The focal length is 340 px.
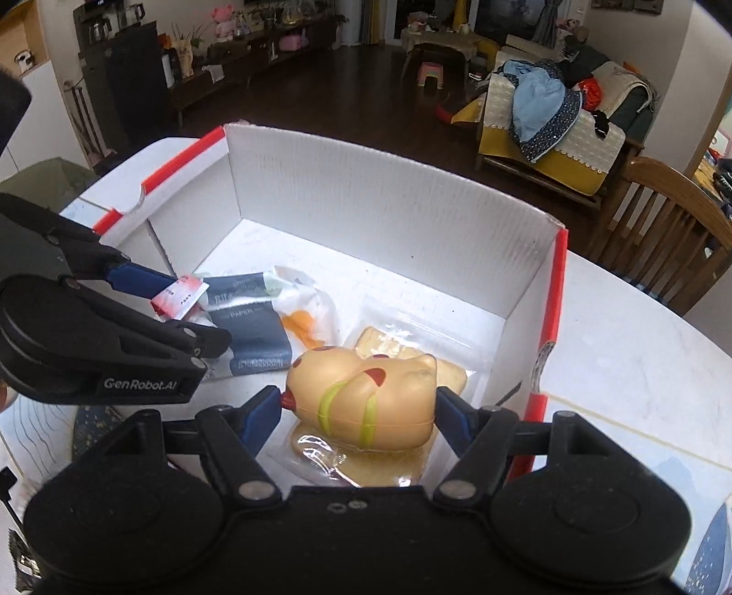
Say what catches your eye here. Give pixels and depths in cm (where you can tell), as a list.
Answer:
- clear bag [256, 316]
- wooden chair [664, 229]
- red-and-white tube [181, 298]: 17.9 cm
- white cardboard box [389, 206]: 24.4 cm
- bagged bread slice [380, 343]: 22.8 cm
- white marble table [641, 348]: 26.2 cm

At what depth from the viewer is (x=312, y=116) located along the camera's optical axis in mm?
2018

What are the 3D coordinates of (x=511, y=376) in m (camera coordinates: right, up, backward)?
(0.088, -0.037, -0.181)

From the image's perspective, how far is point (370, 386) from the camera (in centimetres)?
13.0

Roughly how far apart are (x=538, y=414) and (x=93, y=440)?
0.988 feet

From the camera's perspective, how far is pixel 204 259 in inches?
11.76

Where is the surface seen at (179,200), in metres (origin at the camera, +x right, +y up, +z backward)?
(-0.144, 0.090, -0.235)

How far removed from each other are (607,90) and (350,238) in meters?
1.83

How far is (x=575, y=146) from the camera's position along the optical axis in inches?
48.11

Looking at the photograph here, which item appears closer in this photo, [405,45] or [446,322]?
[446,322]

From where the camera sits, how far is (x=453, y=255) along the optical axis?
0.25 meters

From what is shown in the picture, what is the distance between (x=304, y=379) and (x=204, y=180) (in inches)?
8.26

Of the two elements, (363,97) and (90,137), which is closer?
(90,137)

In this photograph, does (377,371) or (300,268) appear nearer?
(377,371)

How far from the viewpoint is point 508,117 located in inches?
51.04

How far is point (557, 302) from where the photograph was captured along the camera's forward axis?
0.15m

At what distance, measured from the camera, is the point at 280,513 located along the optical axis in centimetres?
5.0

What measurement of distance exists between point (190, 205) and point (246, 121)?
7.266 feet
